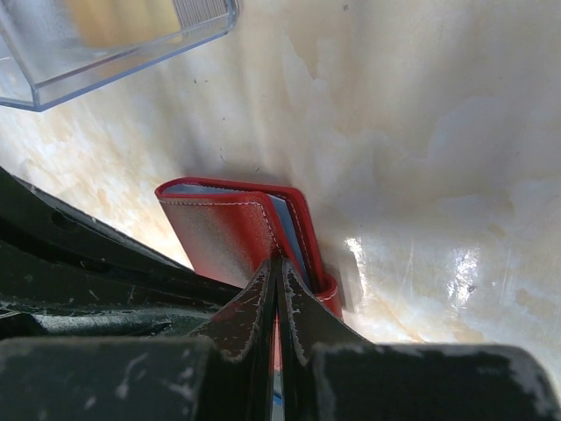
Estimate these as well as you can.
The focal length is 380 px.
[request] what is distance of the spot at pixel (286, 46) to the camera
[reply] I'd estimate 4.3 inches.
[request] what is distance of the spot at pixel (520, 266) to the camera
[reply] I'd estimate 4.0 inches.
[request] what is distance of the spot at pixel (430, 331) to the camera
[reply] I'd estimate 5.4 inches.
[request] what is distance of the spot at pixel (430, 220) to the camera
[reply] I'd estimate 4.4 inches.
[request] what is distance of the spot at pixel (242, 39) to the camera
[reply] I'd estimate 4.6 inches.
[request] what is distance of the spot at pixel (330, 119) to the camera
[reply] I'd estimate 4.5 inches.
